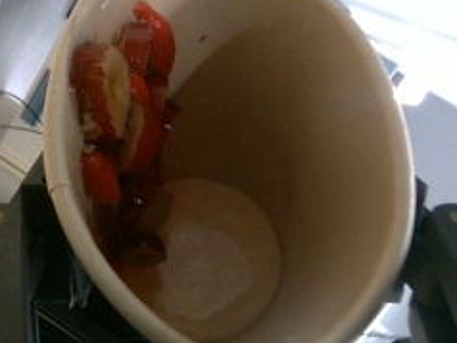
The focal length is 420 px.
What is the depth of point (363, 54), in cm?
8.8
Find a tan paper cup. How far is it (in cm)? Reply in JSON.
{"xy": [288, 133], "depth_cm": 12.9}
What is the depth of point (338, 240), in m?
0.092
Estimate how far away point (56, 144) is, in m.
0.072
